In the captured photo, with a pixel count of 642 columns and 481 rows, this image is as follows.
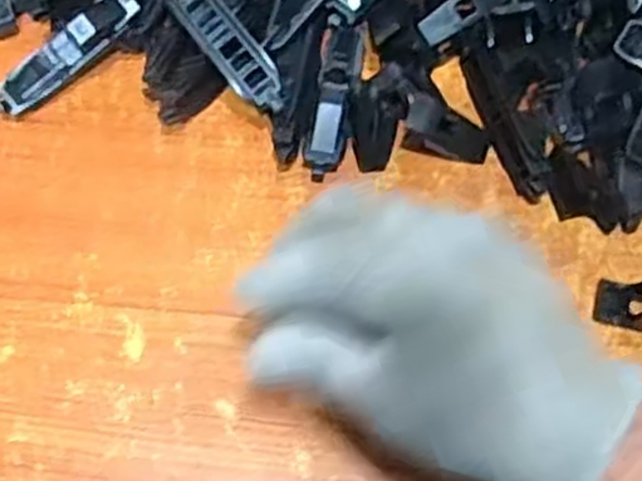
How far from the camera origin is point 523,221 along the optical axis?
0.387 m

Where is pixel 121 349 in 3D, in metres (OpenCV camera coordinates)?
(-0.083, 0.045, 0.351)

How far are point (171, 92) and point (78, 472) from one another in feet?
0.559

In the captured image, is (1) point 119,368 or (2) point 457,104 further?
(2) point 457,104

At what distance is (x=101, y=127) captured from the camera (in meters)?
0.401

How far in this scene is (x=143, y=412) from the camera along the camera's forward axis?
1.114ft

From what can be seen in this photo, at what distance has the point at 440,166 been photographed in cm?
40.0

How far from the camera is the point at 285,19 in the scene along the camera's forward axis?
408 millimetres

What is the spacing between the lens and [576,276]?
1.233 feet

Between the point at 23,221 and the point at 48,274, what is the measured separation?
0.029 m

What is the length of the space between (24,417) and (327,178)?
16.5cm

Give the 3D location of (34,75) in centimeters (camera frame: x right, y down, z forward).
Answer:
(-13.0, -7.4, 39.0)

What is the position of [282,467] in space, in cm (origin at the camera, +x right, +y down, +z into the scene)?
(-1.6, 8.8, 33.2)

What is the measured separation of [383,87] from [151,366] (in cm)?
16.8

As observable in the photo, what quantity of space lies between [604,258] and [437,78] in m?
0.113

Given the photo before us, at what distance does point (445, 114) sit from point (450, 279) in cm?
14.8

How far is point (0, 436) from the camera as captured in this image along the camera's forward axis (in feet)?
1.085

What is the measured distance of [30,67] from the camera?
0.388m

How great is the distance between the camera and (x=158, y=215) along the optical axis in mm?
382

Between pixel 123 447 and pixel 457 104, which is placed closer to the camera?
pixel 123 447
